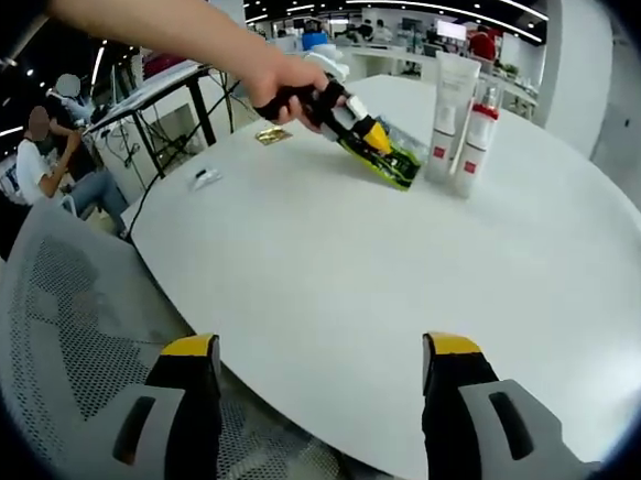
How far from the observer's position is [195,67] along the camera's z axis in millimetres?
352

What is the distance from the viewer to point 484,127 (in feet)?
0.67

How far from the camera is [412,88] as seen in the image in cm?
69.7

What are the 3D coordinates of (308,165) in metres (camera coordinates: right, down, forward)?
(-0.018, -0.115, 0.347)

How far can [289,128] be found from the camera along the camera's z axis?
1.490 feet

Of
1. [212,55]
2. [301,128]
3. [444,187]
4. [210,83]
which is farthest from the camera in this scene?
[210,83]

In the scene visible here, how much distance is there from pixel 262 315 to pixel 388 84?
3.027ft

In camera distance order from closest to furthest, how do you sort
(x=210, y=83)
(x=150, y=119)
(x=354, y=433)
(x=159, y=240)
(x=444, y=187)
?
1. (x=354, y=433)
2. (x=159, y=240)
3. (x=444, y=187)
4. (x=150, y=119)
5. (x=210, y=83)

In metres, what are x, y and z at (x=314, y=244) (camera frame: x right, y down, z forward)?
(-0.006, 0.005, 0.247)

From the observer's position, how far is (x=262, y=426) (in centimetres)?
13.5

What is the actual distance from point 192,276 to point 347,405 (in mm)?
202

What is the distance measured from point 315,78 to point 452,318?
0.31 metres

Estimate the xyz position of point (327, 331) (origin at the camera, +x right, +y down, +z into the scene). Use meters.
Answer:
(0.006, 0.078, 0.186)

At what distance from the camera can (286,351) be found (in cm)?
17.6

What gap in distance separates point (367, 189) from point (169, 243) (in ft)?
0.91

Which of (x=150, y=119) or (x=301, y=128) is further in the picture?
(x=150, y=119)

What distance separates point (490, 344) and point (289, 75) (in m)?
0.36

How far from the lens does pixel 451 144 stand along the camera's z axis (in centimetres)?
25.1

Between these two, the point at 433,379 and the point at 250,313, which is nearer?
the point at 433,379

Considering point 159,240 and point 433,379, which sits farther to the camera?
point 159,240

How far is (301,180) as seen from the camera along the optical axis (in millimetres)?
325

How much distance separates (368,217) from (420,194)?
8.9 cm

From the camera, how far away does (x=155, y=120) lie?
4.056 feet
